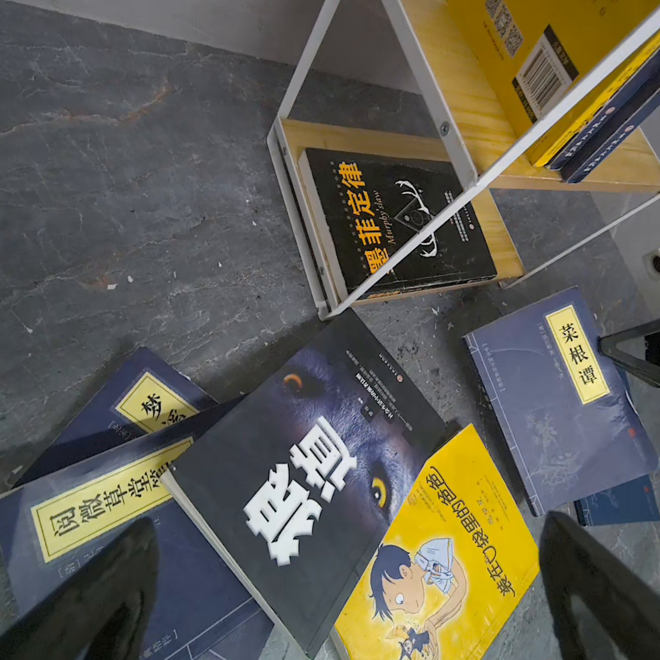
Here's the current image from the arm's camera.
(1) Edge to edge, how wide is the black book @ [291, 485]?
A: 7.3 centimeters B: 27.8 centimeters C: 14.3 centimeters D: 54.1 centimeters
Solution: C
(2) how long is the thing, the black book @ [291, 485]
A: 7.2 centimeters B: 12.3 centimeters C: 21.0 centimeters
Solution: C
(3) Looking at this photo, what's the depth of the yellow cartoon book @ [450, 575]?
A: 68.5 centimeters B: 33.7 centimeters C: 139.3 centimeters D: 16.6 centimeters
Solution: B
(4) Distance of the black book @ [291, 485] from the lens?
A: 6.9 centimeters B: 28.3 centimeters C: 14.0 centimeters D: 57.2 centimeters
Solution: B
(5) Give me the direct distance from the black book @ [291, 485] to the yellow cartoon book @ [450, 575].
A: 10.6 centimeters B: 6.8 centimeters C: 4.3 centimeters D: 16.5 centimeters
Solution: D
